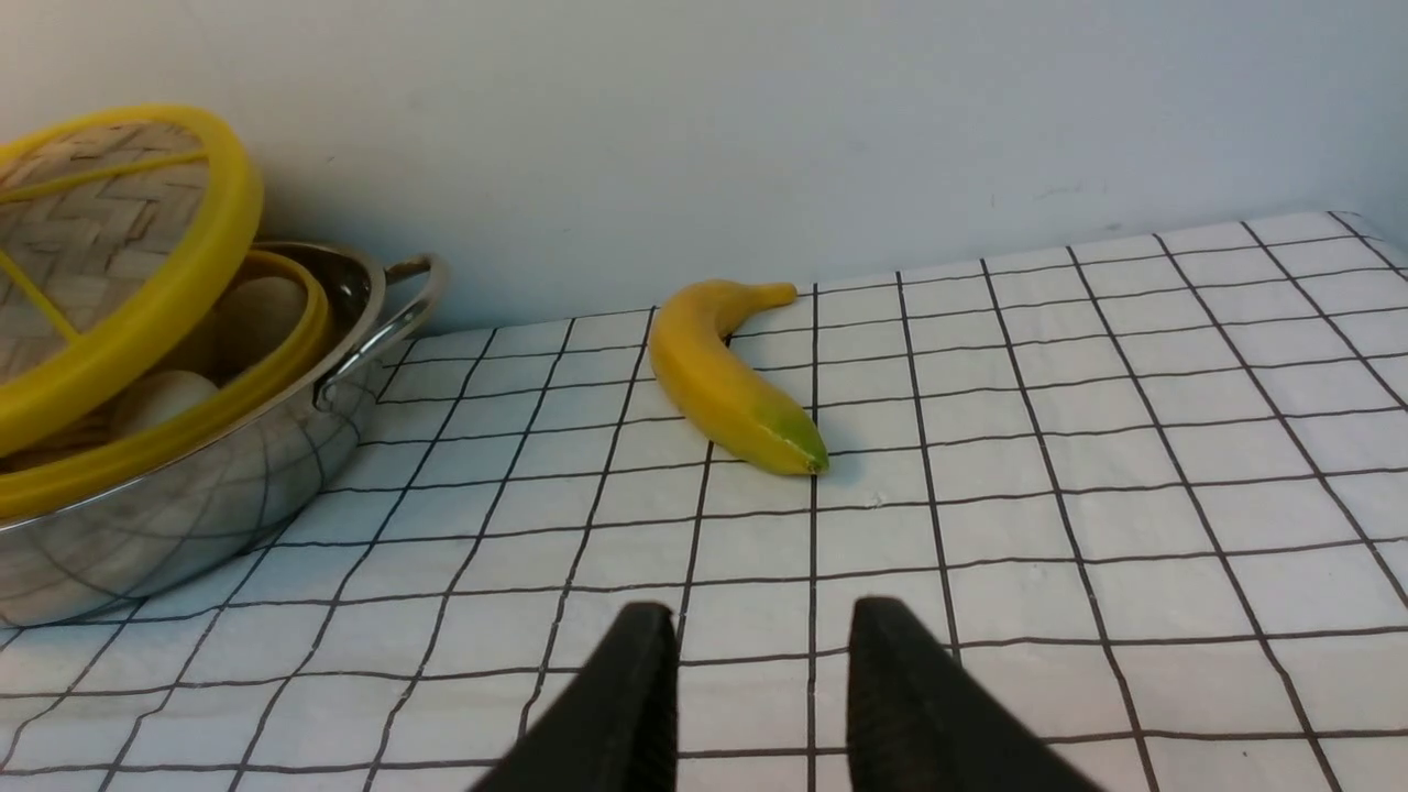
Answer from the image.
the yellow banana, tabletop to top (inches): 1.3
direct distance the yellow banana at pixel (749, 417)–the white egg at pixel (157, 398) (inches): 9.3
